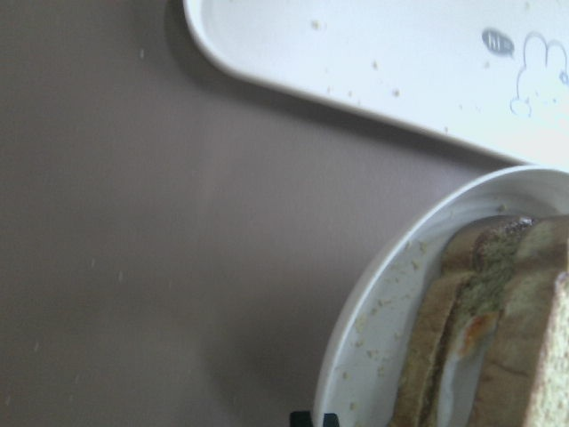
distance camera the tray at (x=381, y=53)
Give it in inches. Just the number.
9.5
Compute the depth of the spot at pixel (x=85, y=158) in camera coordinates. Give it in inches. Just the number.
7.4
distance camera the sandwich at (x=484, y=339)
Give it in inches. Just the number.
5.8
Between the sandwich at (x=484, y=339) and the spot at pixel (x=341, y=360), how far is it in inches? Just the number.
2.1
